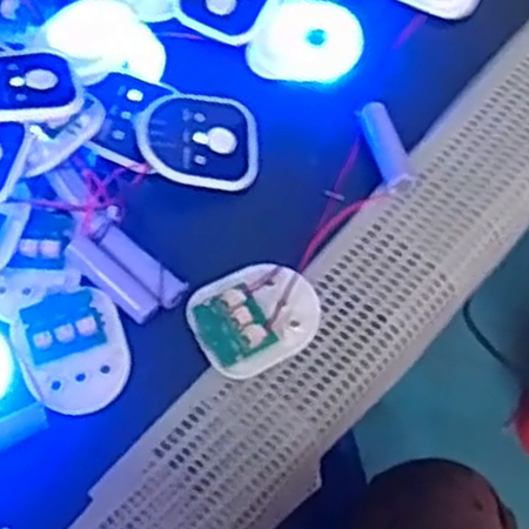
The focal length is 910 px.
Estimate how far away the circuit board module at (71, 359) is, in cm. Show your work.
Edge pixels: (52, 293), (94, 414)
Actual size ≈ 5.9 cm
Apparent size = √((94 − 52)² + (414 − 293)²) = 128 px
Distance = focal length × actual size ÷ apparent size = 910 × 5.9 ÷ 128 = 41.9 cm
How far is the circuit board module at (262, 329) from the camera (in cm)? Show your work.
Edge pixels: (198, 347), (314, 290)
Actual size ≈ 6.0 cm
Apparent size = √((314 − 198)² + (347 − 290)²) = 129 px
Distance = focal length × actual size ÷ apparent size = 910 × 6.0 ÷ 129 = 42.3 cm
